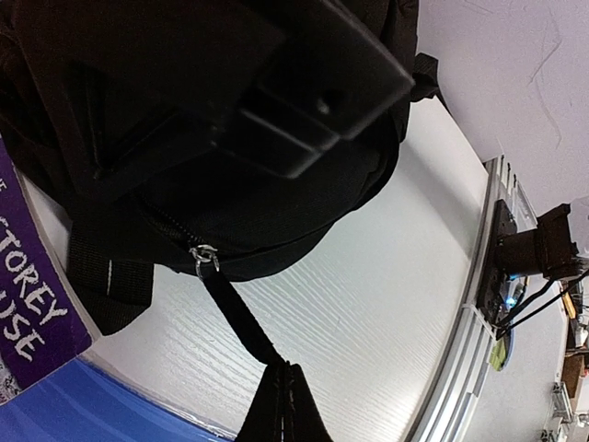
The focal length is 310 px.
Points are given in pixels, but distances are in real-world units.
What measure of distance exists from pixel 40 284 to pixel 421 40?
0.53 meters

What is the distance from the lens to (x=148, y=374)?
6.24 inches

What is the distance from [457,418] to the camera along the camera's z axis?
0.27 m

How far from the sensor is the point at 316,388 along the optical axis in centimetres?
21.0

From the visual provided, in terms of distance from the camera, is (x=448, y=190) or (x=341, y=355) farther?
(x=448, y=190)

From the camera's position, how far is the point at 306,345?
215 millimetres

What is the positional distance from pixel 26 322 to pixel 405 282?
0.981ft

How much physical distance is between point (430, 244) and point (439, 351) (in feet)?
0.39

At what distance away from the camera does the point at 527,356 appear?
0.40 meters

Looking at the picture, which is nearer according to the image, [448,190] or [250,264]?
[250,264]

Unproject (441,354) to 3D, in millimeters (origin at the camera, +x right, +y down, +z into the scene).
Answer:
(168, 151, 290)

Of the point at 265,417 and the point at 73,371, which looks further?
the point at 73,371

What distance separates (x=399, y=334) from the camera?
0.869 feet

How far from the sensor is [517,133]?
1.337ft

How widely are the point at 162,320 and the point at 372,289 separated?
0.17 metres

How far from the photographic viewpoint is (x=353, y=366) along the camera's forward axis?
0.758 ft

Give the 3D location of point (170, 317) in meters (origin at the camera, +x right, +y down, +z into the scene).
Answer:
(-0.071, 0.062, 0.175)
